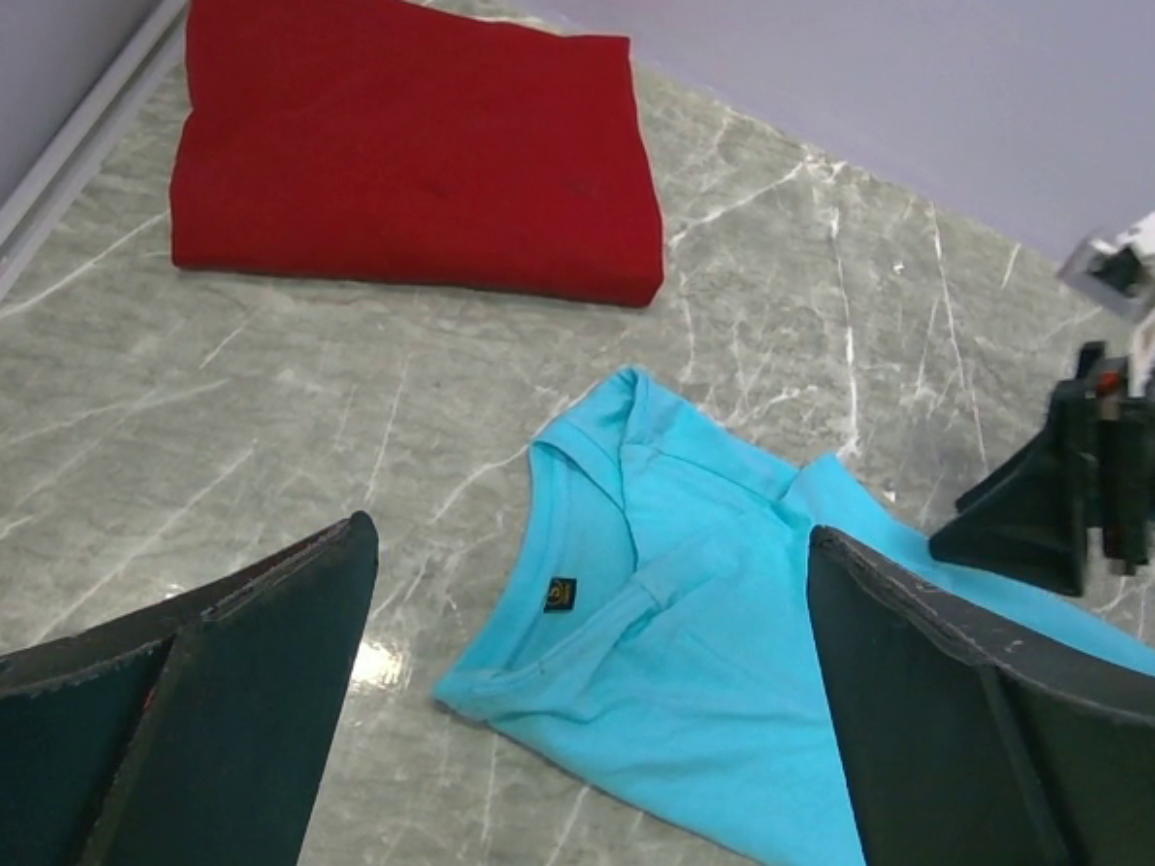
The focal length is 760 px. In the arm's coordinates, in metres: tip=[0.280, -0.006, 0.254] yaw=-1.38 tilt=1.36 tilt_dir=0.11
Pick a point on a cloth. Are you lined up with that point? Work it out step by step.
Cloth: pixel (373, 136)
Where the gripper would land if lowered vertically: (423, 704)
Offset right in the image ≈ -0.072 m
Offset up in the image ≈ 0.298 m
Image right, in the arm's axes = (cos(yaw), sin(yaw)) = (cos(-1.38), sin(-1.38)) = (0.190, -0.982)
Image up, in the arm's axes = (-sin(yaw), cos(yaw)) = (0.982, 0.190)
Move = offset right · image right + offset up · image up = -0.072 · (0.190, -0.982) + 0.298 · (0.982, 0.190) = (0.279, 0.127) m
Goal = tip + move = (0.280, -0.006) + (0.279, 0.127) = (0.559, 0.121) m
Length of the move = √(0.279² + 0.127²) = 0.307 m
Lined up (within 0.02 m)? 0.307 ≥ 0.02, so no
